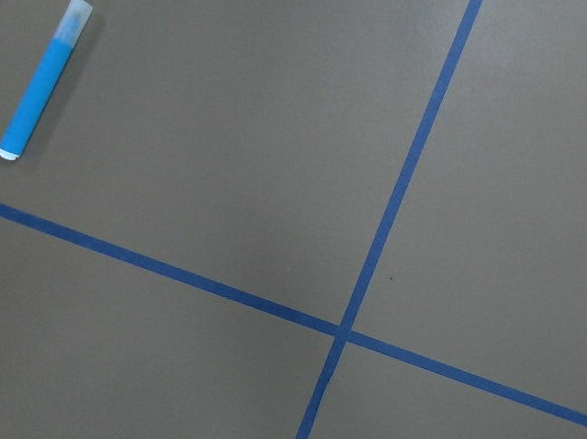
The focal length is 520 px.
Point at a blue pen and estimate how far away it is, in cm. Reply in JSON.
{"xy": [14, 142], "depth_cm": 39.1}
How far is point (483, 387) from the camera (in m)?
0.45
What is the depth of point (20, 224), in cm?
40.5
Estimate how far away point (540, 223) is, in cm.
44.3
